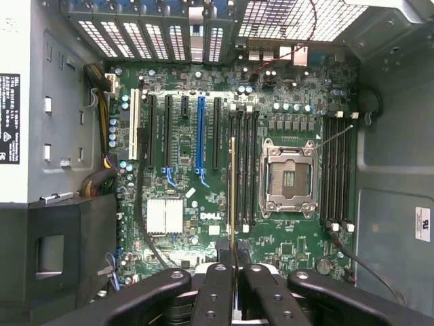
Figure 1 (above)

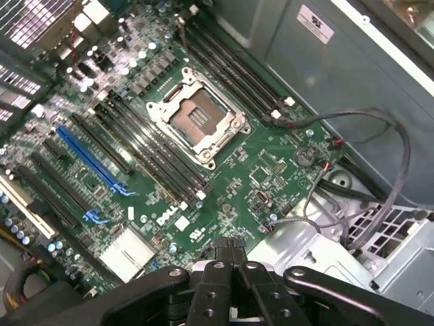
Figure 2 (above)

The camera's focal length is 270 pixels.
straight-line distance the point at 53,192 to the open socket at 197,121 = 7.0 inches
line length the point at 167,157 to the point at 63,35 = 6.7 inches
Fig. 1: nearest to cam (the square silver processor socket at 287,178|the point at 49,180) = the point at 49,180
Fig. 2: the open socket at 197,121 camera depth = 11.6 inches
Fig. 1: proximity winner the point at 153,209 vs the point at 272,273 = the point at 272,273
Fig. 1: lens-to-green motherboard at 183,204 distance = 13.4 inches
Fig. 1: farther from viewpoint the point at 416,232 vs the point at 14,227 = the point at 416,232
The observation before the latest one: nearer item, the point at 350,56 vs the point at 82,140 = the point at 82,140
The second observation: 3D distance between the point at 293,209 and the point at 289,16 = 7.4 inches
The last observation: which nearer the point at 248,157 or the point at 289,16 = the point at 289,16
